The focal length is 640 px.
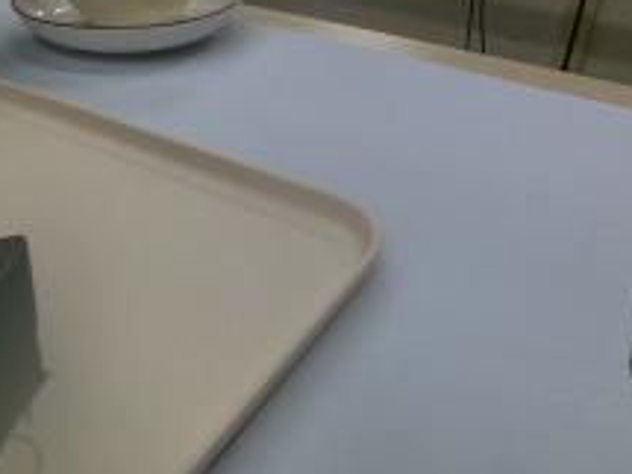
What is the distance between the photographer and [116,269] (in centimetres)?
25.4

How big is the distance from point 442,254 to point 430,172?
6.9cm

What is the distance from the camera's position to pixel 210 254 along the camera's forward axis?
265 mm

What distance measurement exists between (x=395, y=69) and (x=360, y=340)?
26.7cm

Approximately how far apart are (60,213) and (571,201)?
0.795 ft

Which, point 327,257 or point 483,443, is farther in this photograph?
point 327,257

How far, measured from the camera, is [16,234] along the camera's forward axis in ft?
0.885

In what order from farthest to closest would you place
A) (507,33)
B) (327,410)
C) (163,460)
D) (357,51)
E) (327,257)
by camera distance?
1. (507,33)
2. (357,51)
3. (327,257)
4. (327,410)
5. (163,460)

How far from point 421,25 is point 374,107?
4.155ft

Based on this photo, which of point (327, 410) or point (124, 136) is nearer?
point (327, 410)

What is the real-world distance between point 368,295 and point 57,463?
0.416 feet

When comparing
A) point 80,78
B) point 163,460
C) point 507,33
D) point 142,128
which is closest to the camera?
point 163,460

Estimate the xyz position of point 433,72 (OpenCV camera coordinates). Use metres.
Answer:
(0.081, -0.114, 0.446)

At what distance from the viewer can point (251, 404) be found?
196mm

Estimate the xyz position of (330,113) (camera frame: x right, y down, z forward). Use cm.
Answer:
(0.8, -7.5, 38.7)

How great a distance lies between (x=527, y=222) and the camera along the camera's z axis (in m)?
0.302

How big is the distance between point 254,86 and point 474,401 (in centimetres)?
26.9

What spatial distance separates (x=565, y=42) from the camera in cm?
144.8

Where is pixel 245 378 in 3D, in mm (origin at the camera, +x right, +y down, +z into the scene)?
(-24, 47, 215)

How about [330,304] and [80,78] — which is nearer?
[330,304]

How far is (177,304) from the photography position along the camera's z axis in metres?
0.240

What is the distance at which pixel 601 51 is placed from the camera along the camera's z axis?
4.696 feet

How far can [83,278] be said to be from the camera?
249 mm
